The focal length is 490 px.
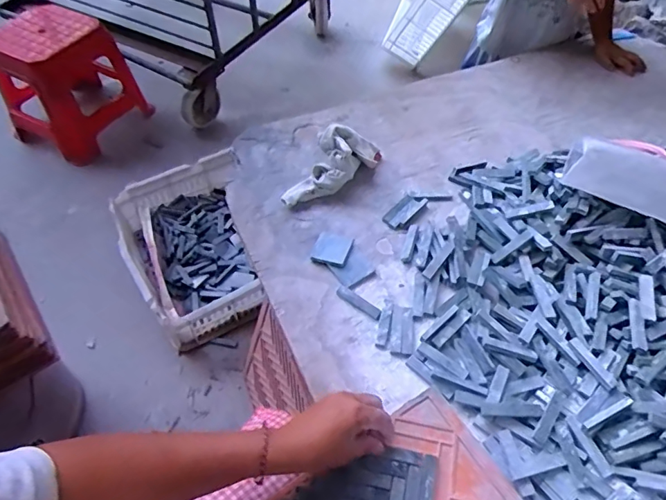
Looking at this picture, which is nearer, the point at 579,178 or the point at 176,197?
the point at 579,178

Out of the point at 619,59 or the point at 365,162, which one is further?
the point at 619,59

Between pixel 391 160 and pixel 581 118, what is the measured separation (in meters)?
0.381

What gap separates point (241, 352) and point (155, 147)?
66.8 centimetres

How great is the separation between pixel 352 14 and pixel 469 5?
0.453m

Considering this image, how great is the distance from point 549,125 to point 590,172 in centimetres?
26.3

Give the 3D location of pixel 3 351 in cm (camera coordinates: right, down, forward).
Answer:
(-39.9, 12.3, 58.8)

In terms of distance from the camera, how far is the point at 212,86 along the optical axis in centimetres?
128.0

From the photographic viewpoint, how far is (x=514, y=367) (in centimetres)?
58.6

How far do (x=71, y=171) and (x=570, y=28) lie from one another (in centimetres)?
121.6

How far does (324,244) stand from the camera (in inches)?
27.52

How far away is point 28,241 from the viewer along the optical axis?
1.143 meters

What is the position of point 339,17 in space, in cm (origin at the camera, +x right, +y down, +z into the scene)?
(2.3, -81.3, 170.0)

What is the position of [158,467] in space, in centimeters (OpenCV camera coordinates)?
(-14.8, 18.4, 41.2)

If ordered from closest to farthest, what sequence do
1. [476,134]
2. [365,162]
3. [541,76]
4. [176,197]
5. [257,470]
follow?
[257,470]
[365,162]
[476,134]
[541,76]
[176,197]

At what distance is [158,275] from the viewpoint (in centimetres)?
107.9

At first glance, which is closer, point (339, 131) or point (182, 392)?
point (339, 131)

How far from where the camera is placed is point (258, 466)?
44.9 centimetres

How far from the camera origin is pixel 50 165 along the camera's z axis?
1.192 m

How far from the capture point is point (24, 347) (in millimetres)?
614

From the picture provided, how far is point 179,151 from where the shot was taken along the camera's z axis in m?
1.410

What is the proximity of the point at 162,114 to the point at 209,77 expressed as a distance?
0.571ft

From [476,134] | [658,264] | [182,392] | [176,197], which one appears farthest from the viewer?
[176,197]
